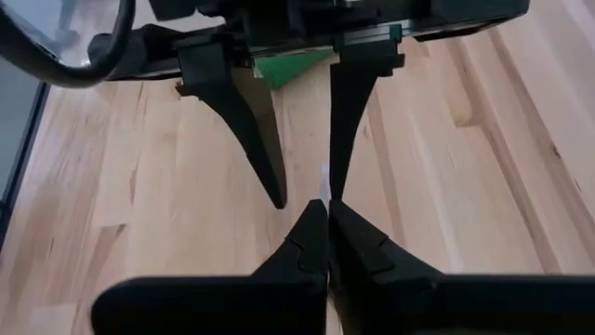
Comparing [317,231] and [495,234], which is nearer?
[317,231]

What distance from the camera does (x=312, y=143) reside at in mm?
330

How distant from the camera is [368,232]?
7.9 centimetres

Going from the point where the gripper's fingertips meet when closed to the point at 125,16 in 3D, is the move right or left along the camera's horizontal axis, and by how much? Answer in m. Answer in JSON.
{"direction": "left", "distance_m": 0.087}

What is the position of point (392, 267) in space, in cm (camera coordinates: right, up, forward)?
(1.9, -2.1, 6.1)

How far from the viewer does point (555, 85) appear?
1.076 ft

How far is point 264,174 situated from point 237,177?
17.3cm

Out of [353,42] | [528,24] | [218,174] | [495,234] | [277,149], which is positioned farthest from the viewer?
[528,24]

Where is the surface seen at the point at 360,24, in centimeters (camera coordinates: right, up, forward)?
(2.7, 6.0, 12.8)

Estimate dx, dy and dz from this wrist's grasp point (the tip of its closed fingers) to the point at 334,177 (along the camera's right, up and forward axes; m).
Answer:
(0.008, 0.013, 0.041)

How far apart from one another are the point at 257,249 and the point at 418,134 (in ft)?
0.672

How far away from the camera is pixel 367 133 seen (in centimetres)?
32.8

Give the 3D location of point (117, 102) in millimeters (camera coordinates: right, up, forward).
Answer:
(-228, 81, 381)

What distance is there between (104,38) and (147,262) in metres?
0.231

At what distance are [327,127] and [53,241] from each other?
0.314 meters

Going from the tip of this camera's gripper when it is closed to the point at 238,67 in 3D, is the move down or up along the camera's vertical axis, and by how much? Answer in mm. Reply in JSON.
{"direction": "up", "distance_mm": 65}

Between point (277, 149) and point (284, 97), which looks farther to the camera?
point (284, 97)

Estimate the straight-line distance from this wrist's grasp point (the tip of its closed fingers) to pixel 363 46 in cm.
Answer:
7.1

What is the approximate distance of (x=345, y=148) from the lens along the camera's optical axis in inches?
5.66

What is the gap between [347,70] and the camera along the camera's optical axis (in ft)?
0.405

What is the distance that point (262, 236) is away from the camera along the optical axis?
11.58 inches

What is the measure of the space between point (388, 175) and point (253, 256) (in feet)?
0.508

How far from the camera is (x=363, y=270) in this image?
0.205 ft

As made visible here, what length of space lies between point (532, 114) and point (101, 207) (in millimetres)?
470

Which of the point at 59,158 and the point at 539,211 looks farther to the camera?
the point at 59,158

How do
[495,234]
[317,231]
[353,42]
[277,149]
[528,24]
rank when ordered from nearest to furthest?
[317,231] → [353,42] → [277,149] → [495,234] → [528,24]

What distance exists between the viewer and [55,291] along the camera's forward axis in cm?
29.2
